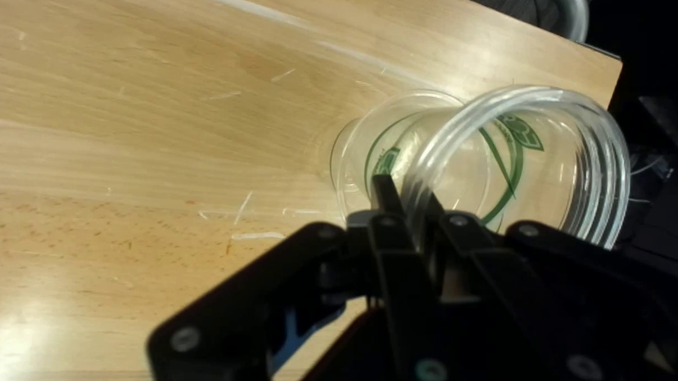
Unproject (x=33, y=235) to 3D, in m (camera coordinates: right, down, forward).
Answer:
(-0.196, 0.029, 0.261)

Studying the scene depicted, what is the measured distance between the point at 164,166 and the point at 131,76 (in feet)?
0.20

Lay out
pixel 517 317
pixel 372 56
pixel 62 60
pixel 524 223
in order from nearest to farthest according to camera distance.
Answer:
pixel 517 317 → pixel 524 223 → pixel 62 60 → pixel 372 56

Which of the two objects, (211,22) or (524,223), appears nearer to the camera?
(524,223)

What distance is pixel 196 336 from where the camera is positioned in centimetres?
8.2

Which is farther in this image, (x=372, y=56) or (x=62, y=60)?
(x=372, y=56)

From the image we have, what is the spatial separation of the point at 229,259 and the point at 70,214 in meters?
0.11

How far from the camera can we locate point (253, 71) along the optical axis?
0.949 ft

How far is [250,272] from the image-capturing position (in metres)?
0.10

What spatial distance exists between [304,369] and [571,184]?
26.7 centimetres

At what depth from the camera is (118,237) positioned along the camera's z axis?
277 mm

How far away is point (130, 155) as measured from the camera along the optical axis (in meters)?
0.27

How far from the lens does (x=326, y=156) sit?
0.32m

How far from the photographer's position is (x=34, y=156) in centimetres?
25.3

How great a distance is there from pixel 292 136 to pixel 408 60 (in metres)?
0.11

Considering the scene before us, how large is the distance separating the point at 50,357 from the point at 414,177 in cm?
28.8

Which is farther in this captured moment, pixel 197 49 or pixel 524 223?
pixel 197 49

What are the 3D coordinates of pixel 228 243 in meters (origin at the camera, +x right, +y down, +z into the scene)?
(-0.083, 0.039, 0.304)

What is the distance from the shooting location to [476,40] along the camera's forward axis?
334mm

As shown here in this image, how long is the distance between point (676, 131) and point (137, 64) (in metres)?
1.35

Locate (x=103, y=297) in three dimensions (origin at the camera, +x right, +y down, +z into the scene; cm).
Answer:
(-16.3, 7.4, 28.4)

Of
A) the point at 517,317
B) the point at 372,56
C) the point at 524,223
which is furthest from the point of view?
the point at 372,56

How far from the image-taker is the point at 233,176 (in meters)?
0.30
